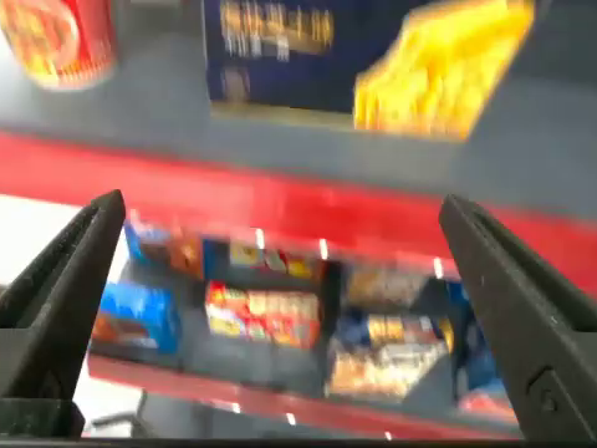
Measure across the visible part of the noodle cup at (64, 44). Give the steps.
True size: about 6.2 cm
Endpoints: (8, 44), (112, 44)
Apparent size = 112 - 8 = 104 px
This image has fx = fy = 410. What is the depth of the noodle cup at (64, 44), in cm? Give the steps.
Distance from the camera = focal length * true size / apparent size = 410 * 6.2 / 104 = 24.4 cm
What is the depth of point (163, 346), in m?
0.545
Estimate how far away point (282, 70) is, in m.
0.230
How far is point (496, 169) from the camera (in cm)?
23.3
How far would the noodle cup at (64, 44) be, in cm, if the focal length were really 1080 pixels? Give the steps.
Distance from the camera = focal length * true size / apparent size = 1080 * 6.2 / 104 = 64.4 cm
